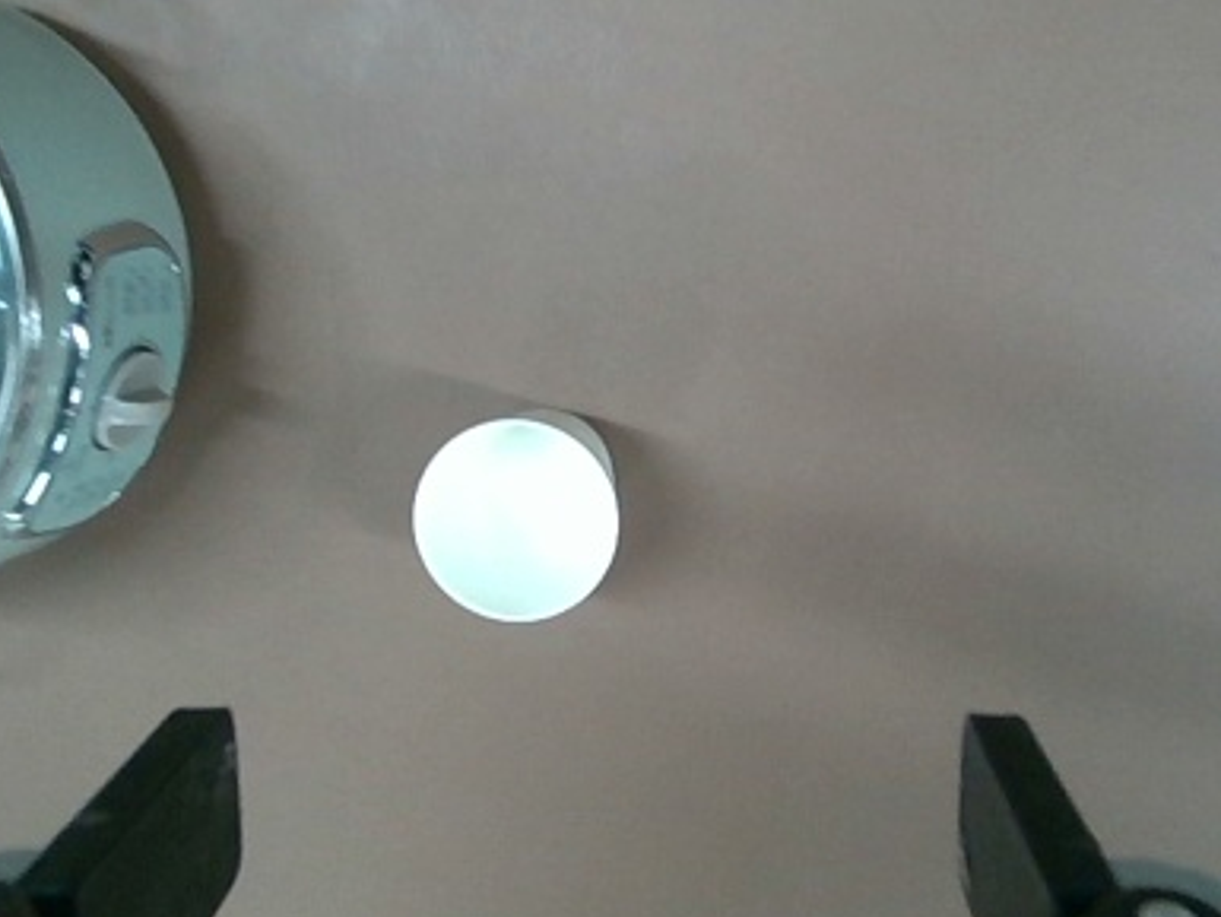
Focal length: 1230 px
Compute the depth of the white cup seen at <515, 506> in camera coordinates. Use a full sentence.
The white cup seen at <515, 506> has a depth from the camera of 0.463m.
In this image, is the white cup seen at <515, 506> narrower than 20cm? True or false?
true
